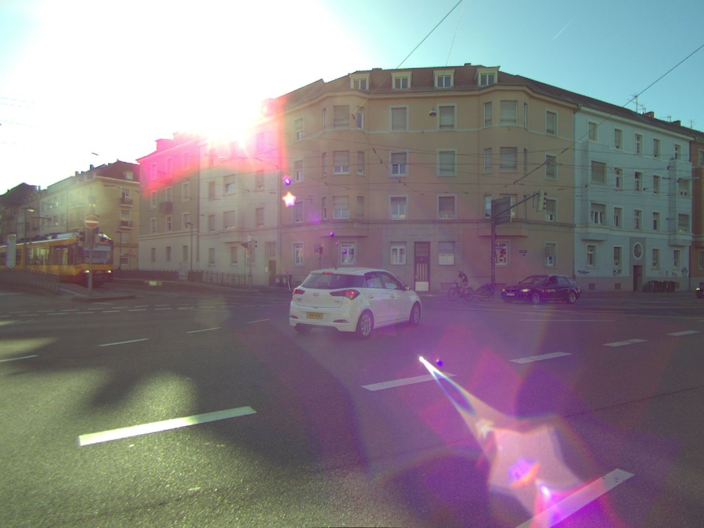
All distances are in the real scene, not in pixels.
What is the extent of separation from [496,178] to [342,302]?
88.0ft

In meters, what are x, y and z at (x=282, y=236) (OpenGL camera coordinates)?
(-6.03, 2.30, -37.73)

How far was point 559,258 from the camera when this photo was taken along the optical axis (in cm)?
3492

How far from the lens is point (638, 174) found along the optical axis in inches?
1575

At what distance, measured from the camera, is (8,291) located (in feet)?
71.0

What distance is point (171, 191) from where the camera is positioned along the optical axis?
50.8 meters

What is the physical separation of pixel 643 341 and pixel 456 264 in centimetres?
2482

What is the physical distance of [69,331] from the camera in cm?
875

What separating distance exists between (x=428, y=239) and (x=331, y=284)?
84.3 ft

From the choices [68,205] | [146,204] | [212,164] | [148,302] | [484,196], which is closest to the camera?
[148,302]

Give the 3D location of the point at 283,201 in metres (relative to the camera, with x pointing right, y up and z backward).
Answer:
(-5.94, 5.22, -37.60)

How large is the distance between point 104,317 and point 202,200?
37.5 m

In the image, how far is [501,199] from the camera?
29.7 metres

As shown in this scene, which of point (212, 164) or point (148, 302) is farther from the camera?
point (212, 164)

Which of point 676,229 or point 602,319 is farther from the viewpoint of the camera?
point 676,229

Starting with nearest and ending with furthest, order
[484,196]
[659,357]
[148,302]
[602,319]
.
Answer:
1. [659,357]
2. [602,319]
3. [148,302]
4. [484,196]

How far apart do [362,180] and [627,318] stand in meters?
23.9

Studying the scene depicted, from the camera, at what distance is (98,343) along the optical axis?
7390 mm

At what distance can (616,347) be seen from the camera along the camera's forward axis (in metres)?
7.84

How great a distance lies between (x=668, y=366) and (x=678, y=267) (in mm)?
46479

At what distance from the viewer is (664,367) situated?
6343mm

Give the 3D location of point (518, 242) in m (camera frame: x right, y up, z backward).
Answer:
(12.72, 1.55, -32.85)
